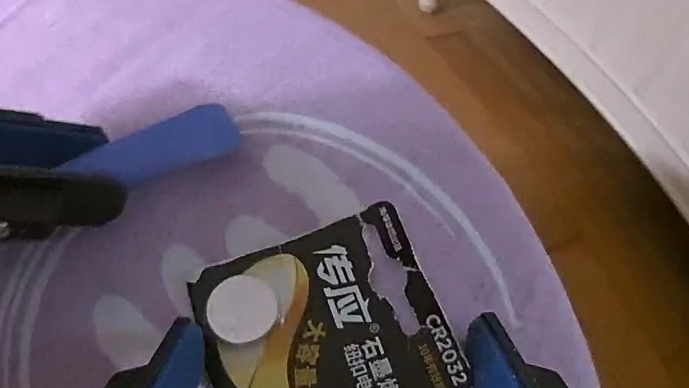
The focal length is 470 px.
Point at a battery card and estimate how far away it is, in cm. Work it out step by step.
Position in the image: (326, 337)
Opposite edges: (208, 383), (433, 296)
Apparent size = sqrt((433 - 208)^2 + (383 - 296)^2) = 241 px
True size: about 6.4 cm
Distance = focal length * true size / apparent size = 470 * 6.4 / 241 = 12.5 cm
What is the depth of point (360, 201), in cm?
14.1
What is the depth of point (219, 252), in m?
0.135
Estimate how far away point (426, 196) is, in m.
0.143
